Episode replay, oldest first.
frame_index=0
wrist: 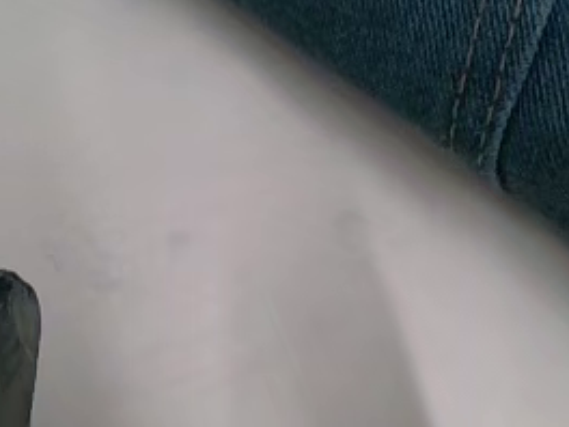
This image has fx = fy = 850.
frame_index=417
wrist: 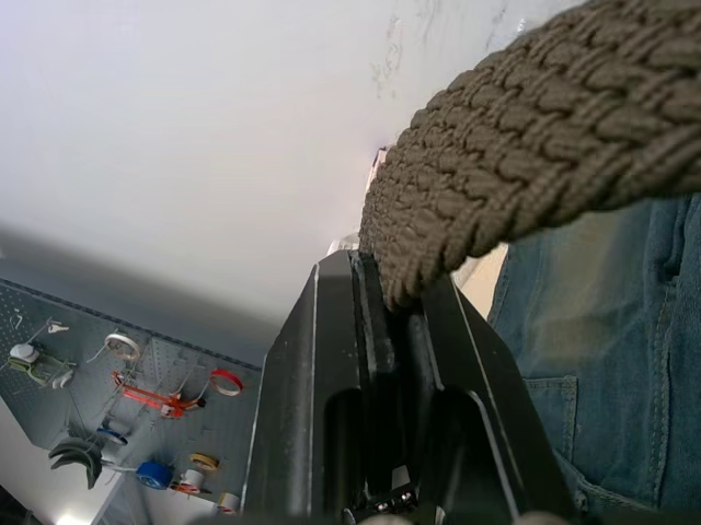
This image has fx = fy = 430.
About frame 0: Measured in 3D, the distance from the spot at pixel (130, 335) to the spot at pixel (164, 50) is 2.4 inches.
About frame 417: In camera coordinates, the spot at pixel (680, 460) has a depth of 8.7 inches.
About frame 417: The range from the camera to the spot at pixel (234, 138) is 32.0 inches.
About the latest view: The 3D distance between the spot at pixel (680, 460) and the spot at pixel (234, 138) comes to 30.7 inches.
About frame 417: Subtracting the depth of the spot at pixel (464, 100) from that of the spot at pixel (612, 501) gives 7.2 inches.
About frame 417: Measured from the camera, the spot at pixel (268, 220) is 35.6 inches away.
